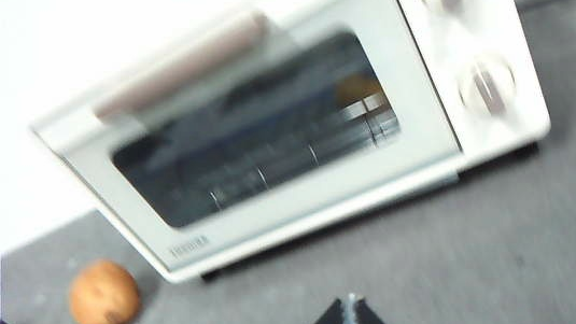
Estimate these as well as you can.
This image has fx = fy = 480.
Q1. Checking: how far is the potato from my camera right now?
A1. 18.8 in.

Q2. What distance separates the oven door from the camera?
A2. 14.7 in.

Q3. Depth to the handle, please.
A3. 12.5 in.

